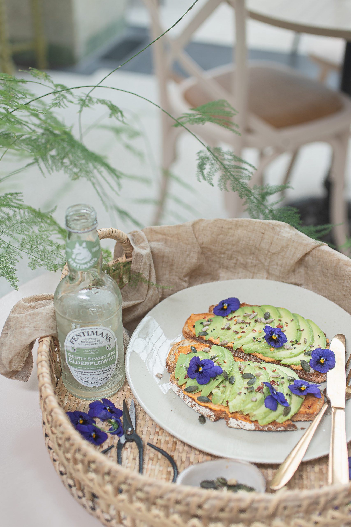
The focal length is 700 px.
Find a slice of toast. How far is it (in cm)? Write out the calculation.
Location: (224, 411)
Edge pixels: (167, 370), (311, 419)
Apparent size = sqrt((311 - 167)**2 + (419 - 370)**2) = 152 px
Real size ~ 14.8 cm
Distance from the camera = focal length * real size / apparent size = 700 * 14.8 / 152 = 68.2 cm
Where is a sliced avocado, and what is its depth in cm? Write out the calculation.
Location: (295, 345)
Edge pixels: (279, 360), (310, 324)
Apparent size = sqrt((310 - 279)**2 + (360 - 324)**2) = 48 px
Real size ~ 4.9 cm
Distance from the camera = focal length * real size / apparent size = 700 * 4.9 / 48 = 71.5 cm
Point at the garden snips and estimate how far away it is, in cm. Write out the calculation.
Location: (129, 434)
Edge pixels: (124, 399), (140, 473)
Apparent size = sqrt((140 - 124)**2 + (473 - 399)**2) = 76 px
Real size ~ 7.3 cm
Distance from the camera = focal length * real size / apparent size = 700 * 7.3 / 76 = 67.2 cm
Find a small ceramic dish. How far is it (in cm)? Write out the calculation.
Location: (225, 471)
Edge pixels: (181, 472), (264, 477)
Apparent size = sqrt((264 - 181)**2 + (477 - 472)**2) = 83 px
Real size ~ 7.4 cm
Distance from the camera = focal length * real size / apparent size = 700 * 7.4 / 83 = 62.4 cm
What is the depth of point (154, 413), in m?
0.686
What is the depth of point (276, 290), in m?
0.834
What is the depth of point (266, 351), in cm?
74.8
